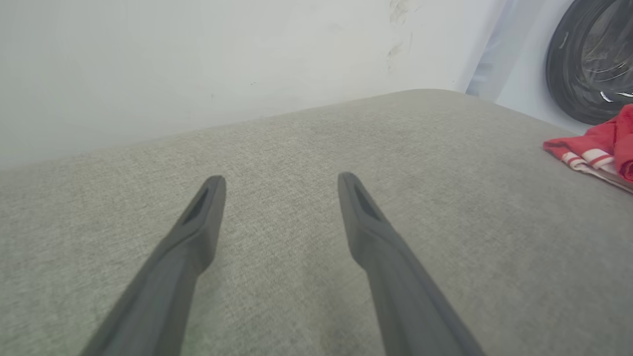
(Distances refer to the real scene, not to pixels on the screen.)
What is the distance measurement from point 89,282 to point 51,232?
44 millimetres

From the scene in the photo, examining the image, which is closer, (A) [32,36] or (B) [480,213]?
(B) [480,213]

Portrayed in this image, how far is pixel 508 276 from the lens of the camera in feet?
0.493

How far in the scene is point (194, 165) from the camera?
0.639 feet

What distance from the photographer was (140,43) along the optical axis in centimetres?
31.8

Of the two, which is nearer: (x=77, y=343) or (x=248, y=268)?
(x=77, y=343)

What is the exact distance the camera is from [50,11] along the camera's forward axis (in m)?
0.249

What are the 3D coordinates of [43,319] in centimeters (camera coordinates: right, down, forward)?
(-10.2, 5.4, 9.8)

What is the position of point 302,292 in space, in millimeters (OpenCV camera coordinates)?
(-6, 49, 125)

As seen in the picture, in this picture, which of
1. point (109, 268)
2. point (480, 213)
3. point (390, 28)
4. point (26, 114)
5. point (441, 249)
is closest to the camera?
point (109, 268)

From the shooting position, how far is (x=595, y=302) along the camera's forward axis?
0.147 m

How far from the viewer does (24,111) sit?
10.84 inches

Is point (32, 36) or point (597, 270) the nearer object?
point (597, 270)

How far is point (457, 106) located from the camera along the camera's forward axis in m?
0.395

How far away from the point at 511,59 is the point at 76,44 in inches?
42.27

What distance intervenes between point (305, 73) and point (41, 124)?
0.390 meters

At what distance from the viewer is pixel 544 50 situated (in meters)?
0.817

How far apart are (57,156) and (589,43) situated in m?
1.187

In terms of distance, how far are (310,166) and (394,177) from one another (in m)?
0.061

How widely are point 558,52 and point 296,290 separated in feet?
3.392

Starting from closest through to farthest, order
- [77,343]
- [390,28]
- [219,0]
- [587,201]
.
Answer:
[77,343]
[587,201]
[219,0]
[390,28]

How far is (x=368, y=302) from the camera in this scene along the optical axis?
0.414 ft

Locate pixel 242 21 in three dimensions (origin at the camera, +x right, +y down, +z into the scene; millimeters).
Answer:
(-106, -225, 388)
